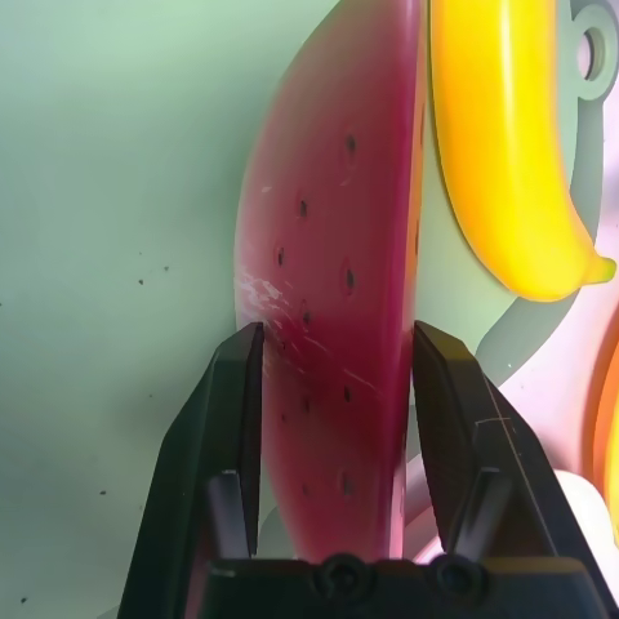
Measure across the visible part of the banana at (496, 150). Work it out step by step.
Physical size ≈ 3.7 cm
Edge pixels: (441, 163), (558, 136)
Size in the image = √((558 − 441)² + (163 − 136)²) = 120 px
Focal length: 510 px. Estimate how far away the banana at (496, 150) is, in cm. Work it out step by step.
Distance = focal length × physical size / size in the image = 510 × 3.7 / 120 = 15.7 cm
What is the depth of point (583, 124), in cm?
20.3
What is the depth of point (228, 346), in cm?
10.9
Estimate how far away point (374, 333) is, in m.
0.095
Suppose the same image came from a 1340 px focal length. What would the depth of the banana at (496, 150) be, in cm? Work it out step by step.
Distance = focal length × physical size / size in the image = 1340 × 3.7 / 120 = 41.3 cm
